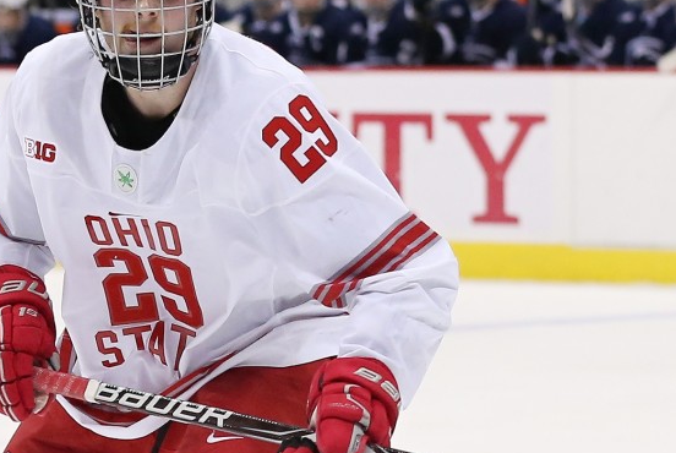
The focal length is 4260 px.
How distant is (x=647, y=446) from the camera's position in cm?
952

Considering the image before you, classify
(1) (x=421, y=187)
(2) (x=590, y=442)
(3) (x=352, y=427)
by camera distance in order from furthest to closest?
(1) (x=421, y=187) > (2) (x=590, y=442) > (3) (x=352, y=427)

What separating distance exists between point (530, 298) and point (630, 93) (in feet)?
3.73

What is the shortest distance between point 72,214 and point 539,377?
271 inches

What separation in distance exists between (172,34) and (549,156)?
11785 millimetres

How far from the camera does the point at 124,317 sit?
4.82 metres

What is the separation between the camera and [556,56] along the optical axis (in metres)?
18.4

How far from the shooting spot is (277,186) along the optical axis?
14.9 ft

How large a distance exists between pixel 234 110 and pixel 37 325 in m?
0.35

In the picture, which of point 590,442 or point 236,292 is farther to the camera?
point 590,442

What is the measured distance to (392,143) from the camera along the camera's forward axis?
54.7ft

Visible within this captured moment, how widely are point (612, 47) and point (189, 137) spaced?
1377cm

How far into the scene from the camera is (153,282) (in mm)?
4731

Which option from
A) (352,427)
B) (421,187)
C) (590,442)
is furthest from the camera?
(421,187)

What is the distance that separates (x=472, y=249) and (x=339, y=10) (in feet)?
8.64

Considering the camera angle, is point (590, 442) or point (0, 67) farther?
point (0, 67)

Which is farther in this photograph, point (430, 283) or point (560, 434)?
point (560, 434)

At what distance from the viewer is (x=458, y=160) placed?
16.5m

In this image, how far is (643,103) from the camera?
52.7 ft

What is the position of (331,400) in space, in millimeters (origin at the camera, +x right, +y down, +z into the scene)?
(-7, 176, 4283)

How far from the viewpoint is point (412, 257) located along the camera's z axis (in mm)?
4632

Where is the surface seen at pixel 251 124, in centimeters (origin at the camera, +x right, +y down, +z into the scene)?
(-9, -11, 458)

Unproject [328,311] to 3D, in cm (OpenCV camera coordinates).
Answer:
(-1, 10, 475)
